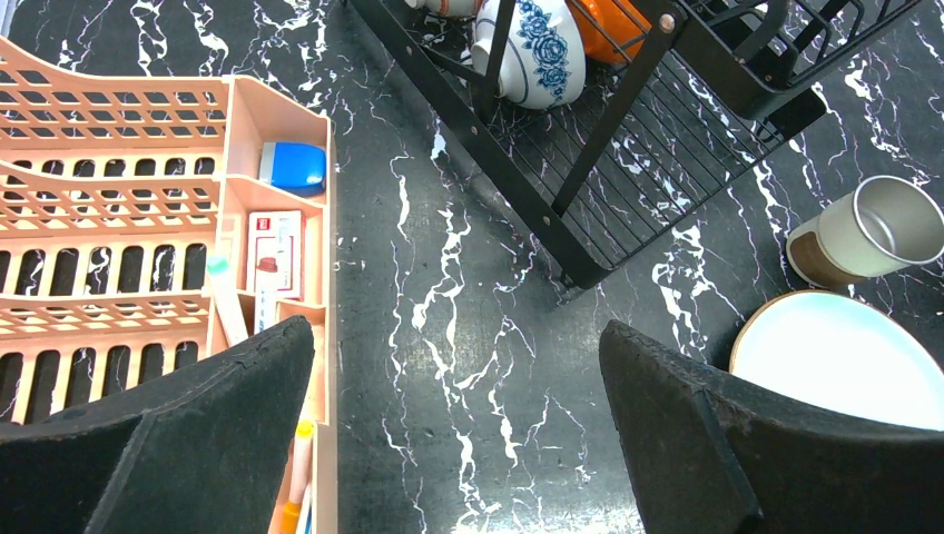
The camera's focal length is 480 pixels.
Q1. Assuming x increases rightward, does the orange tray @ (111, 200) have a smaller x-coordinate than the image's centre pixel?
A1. yes

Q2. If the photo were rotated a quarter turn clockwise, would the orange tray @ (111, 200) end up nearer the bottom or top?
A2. top

